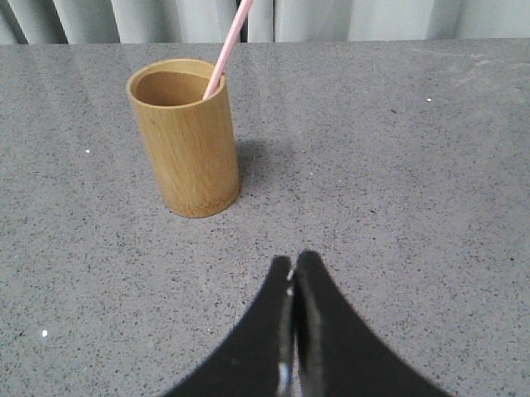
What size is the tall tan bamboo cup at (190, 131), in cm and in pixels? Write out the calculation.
Actual size: about 14.7 cm
Endpoints: (168, 60), (216, 212)
Size in pixels = sqrt((216 - 168)^2 + (212 - 60)^2) = 159 px
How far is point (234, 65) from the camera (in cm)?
66.0
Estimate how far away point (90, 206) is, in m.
0.454
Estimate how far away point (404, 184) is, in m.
0.471
